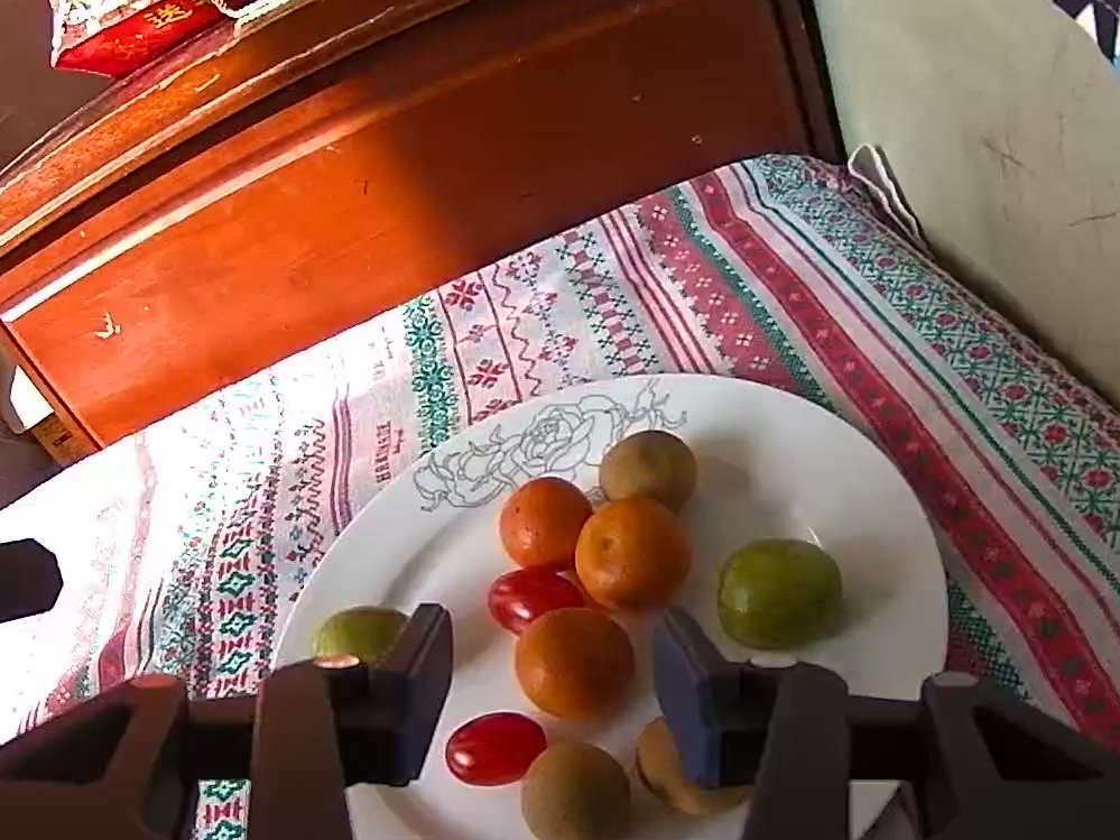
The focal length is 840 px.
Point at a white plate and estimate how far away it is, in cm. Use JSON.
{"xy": [783, 467], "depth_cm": 24.8}
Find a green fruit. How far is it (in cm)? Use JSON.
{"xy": [777, 588], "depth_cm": 19.3}
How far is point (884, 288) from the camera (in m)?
0.289
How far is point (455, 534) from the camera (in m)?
0.284
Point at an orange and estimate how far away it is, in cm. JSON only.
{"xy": [633, 553], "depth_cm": 22.3}
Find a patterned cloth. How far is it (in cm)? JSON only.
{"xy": [1107, 593], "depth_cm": 17.2}
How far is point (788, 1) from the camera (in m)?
0.340
